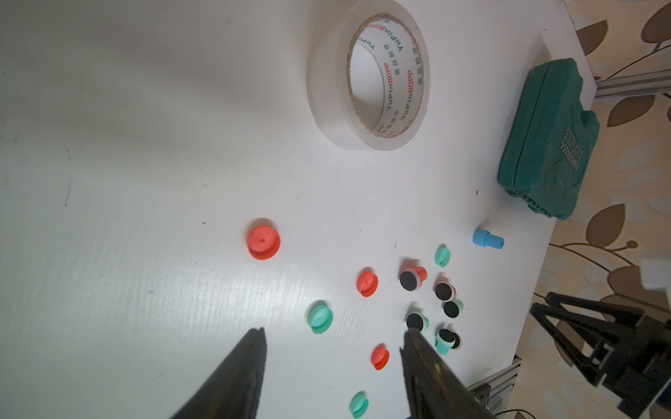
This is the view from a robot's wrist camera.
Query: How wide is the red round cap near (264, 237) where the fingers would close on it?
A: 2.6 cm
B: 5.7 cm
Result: A
